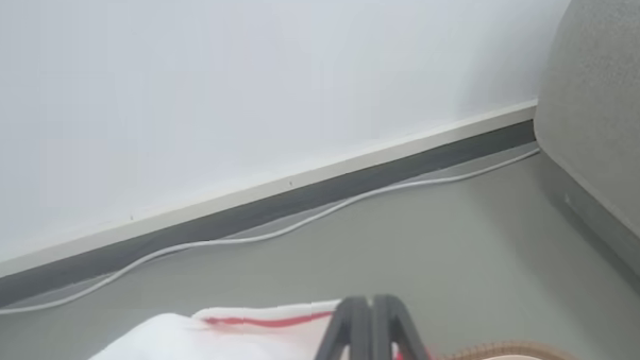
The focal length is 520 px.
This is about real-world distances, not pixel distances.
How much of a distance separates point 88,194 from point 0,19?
0.22m

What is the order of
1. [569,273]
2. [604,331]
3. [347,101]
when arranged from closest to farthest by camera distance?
1. [604,331]
2. [569,273]
3. [347,101]

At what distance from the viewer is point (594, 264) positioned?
0.62 m

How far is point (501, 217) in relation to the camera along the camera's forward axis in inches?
28.16

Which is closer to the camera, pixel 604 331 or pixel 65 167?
pixel 604 331

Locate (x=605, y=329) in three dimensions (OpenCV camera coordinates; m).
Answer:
(0.332, 0.170, 0.544)

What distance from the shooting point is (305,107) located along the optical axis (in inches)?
27.32

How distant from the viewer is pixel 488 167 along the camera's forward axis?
0.80 meters

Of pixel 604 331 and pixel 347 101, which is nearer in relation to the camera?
pixel 604 331

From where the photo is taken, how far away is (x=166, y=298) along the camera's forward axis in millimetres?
686

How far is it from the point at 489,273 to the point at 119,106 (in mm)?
483

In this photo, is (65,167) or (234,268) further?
(234,268)

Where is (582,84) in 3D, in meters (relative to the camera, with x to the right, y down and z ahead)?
(0.281, -0.104, 0.545)

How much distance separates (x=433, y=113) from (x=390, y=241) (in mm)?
199

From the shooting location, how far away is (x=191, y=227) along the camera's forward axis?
2.431 feet

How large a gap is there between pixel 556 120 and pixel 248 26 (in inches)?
14.48

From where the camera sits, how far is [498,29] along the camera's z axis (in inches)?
27.85

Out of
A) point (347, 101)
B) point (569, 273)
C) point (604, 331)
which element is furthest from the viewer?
point (347, 101)

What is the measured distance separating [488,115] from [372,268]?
30.7 cm

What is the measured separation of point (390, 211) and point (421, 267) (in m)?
0.12

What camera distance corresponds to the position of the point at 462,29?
27.26 inches

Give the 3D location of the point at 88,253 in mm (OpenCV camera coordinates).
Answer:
(-307, 100, 720)

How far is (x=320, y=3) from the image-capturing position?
24.48 inches
